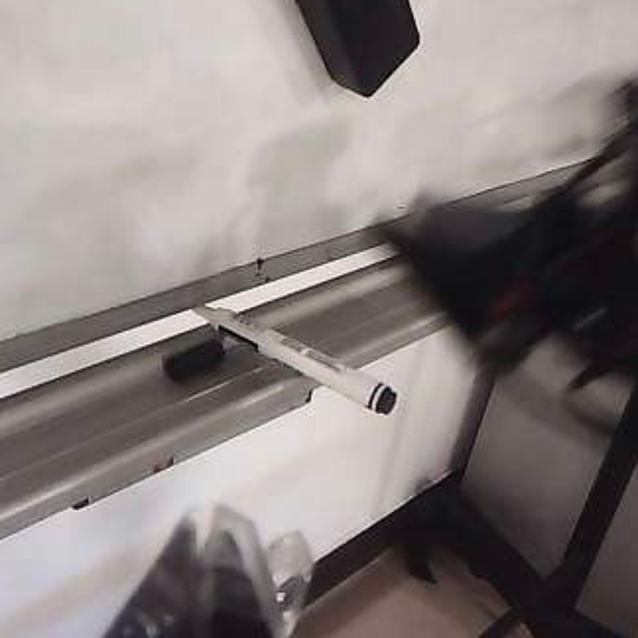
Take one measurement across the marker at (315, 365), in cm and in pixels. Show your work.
Actual size ≈ 12.1 cm
Edge pixels: (199, 307), (393, 404)
Size in the image = √((393 − 199)² + (404 − 307)²) = 217 px
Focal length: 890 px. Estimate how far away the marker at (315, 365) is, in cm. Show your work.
Distance = focal length × actual size / size in the image = 890 × 12.1 / 217 = 49.6 cm
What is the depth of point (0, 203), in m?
0.39
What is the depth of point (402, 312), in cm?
59.3
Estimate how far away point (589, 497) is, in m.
1.30
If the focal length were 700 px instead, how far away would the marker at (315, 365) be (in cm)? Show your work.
Distance = focal length × actual size / size in the image = 700 × 12.1 / 217 = 39.0 cm
